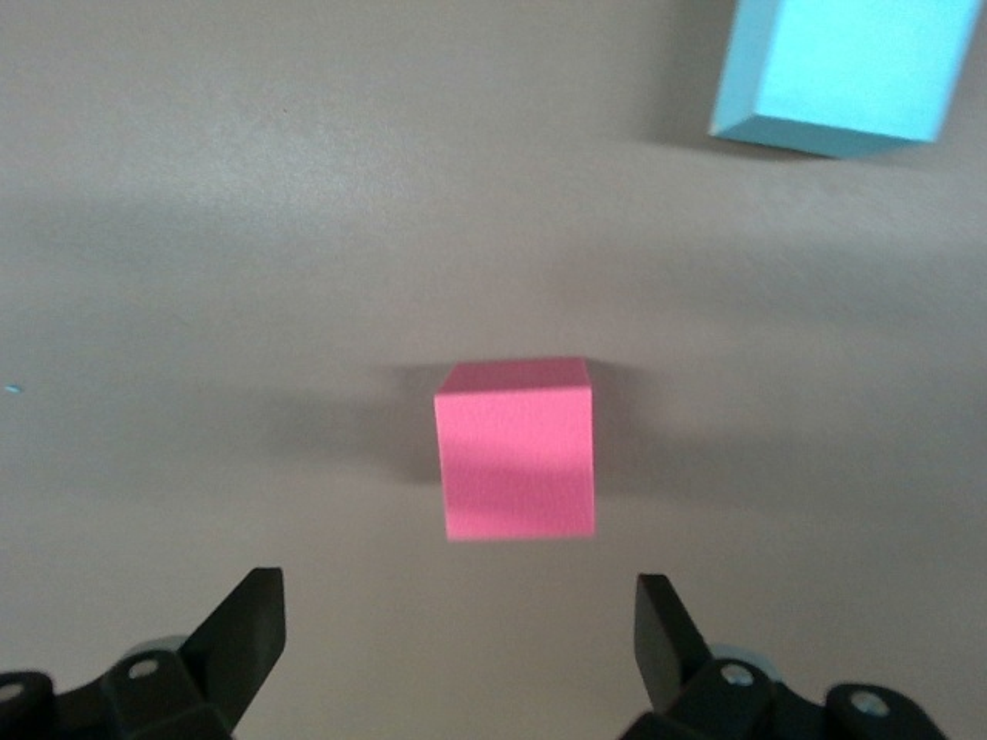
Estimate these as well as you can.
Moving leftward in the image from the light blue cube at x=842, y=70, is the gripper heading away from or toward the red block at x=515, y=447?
toward

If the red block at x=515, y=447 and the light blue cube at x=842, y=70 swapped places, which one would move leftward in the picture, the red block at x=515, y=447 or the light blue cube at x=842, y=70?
the light blue cube

